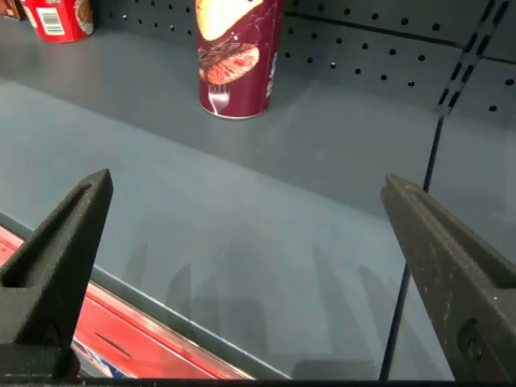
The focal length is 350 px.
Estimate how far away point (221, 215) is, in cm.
24.5
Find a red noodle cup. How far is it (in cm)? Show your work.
Position in the image: (59, 17)
Opposite edges: (30, 21), (91, 21)
Size in the image = 91 − 30 = 61 px
True size ≈ 7.2 cm
Distance from the camera = focal length × true size / size in the image = 350 × 7.2 / 61 = 41.3 cm
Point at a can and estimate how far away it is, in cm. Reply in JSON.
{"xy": [239, 25], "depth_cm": 26.9}
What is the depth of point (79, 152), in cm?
29.1
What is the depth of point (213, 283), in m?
0.208
